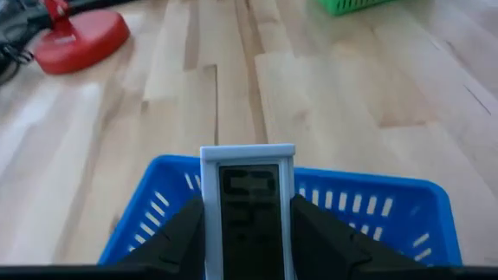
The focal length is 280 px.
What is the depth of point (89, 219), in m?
0.229
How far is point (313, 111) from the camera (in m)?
0.248
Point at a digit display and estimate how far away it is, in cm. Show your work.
Pixel: (249, 181)
Edge pixels: (222, 232), (281, 229)
Apparent size = √((281 − 222)² + (232 − 229)²) = 59 px
Physical size ≈ 2.0 cm
Distance = focal length × physical size ÷ apparent size = 280 × 2.0 ÷ 59 = 9.5 cm
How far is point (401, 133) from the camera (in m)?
0.213
